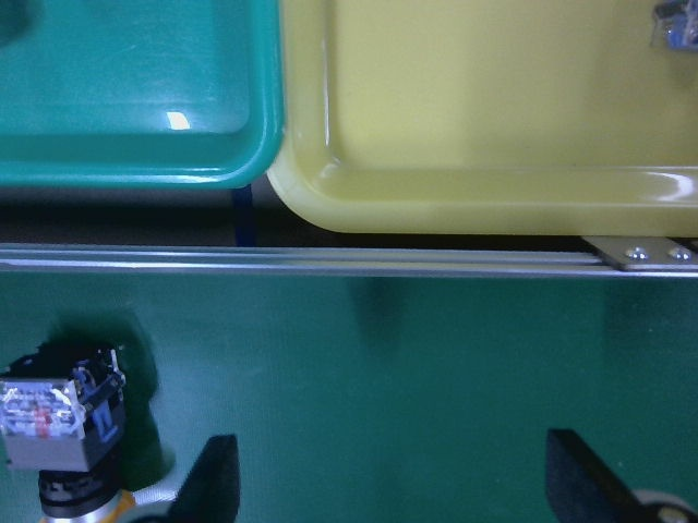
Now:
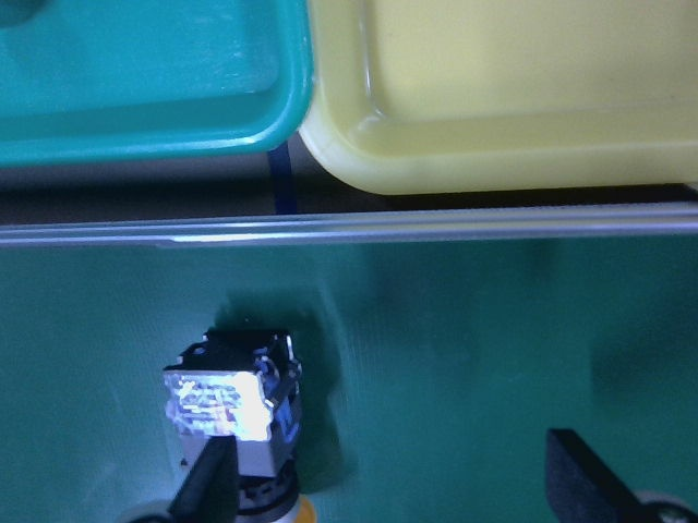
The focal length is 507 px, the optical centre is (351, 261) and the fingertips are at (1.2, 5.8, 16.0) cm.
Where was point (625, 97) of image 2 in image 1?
[538, 162]
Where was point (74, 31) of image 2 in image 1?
[50, 62]
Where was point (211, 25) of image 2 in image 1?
[188, 71]
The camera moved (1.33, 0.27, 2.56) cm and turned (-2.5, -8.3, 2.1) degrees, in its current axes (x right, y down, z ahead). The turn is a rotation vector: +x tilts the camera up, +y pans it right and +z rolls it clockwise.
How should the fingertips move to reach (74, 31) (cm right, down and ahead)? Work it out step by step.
Match in image 1: (50, 62)
Lens distortion: small
With the camera's turn undone = (50, 62) rotated by (2.5, 8.3, -2.1) degrees = (131, 61)
Parallax in x = 131 − 74 = 57 px
Pixels from centre = 131 − 351 = -220 px
Depth = (focal length × move right − pixels from centre × move ahead) / parallax = (507 × 1.33 − (-220) × 2.56) / 57 = (674.31 − (-563.2)) / 57 = 1237.51 / 57 = 21.7 cm
Right of the camera = (x − centre x) × depth / focal length = (74 − 351) × 21.7 / 507 = -11.9 cm
Down from the camera = (y − centre y) × depth / focal length = (31 − 261) × 21.7 / 507 = -9.8 cm
Offset = (right, down, depth) − fingertips = (-11.9, -9.8, 21.7) − (1.2, 5.8, 16.0) = (-13.1, -15.6, 5.7) cm
If I closed now, would that point be between the fingertips? no
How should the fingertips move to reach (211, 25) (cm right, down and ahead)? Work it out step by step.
Match in image 1: (188, 71)
Lens distortion: small
With the camera's turn undone = (188, 71) rotated by (2.5, 8.3, -2.1) degrees = (257, 57)
Parallax in x = 257 − 211 = 46 px
Pixels from centre = 257 − 351 = -94 px
Depth = (focal length × move right − pixels from centre × move ahead) / parallax = (507 × 1.33 − (-94) × 2.56) / 46 = (674.31 − (-240.64)) / 46 = 914.95 / 46 = 19.9 cm
Right of the camera = (x − centre x) × depth / focal length = (211 − 351) × 19.9 / 507 = -5.5 cm
Down from the camera = (y − centre y) × depth / focal length = (25 − 261) × 19.9 / 507 = -9.3 cm
Offset = (right, down, depth) − fingertips = (-5.5, -9.3, 19.9) − (1.2, 5.8, 16.0) = (-6.7, -15.1, 3.9) cm
If I closed now, would that point be between the fingertips? no
